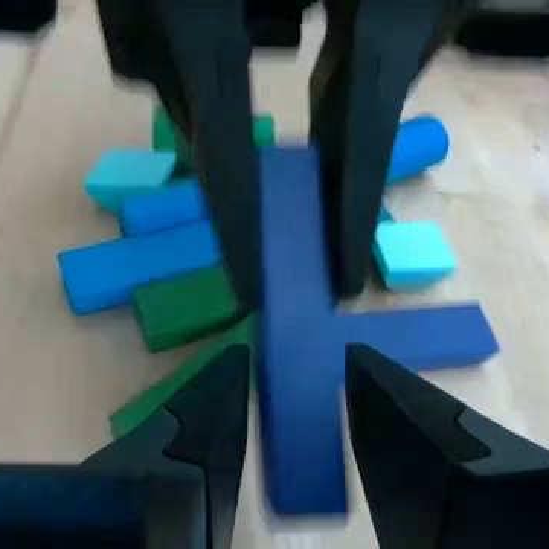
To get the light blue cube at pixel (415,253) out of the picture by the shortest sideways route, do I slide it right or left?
right
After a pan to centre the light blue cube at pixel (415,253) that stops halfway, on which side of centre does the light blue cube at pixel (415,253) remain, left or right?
right
